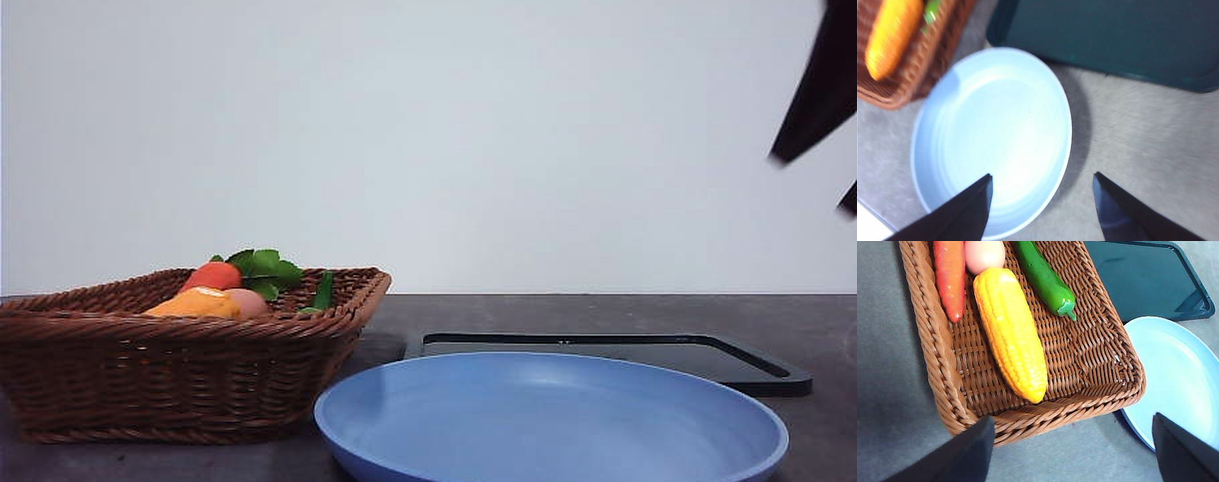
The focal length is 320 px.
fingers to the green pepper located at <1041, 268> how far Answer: 28 centimetres
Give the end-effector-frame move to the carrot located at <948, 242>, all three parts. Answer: left 12 centimetres, then up 6 centimetres, then forward 22 centimetres
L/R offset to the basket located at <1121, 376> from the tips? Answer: right 5 centimetres
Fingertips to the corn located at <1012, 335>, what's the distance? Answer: 18 centimetres
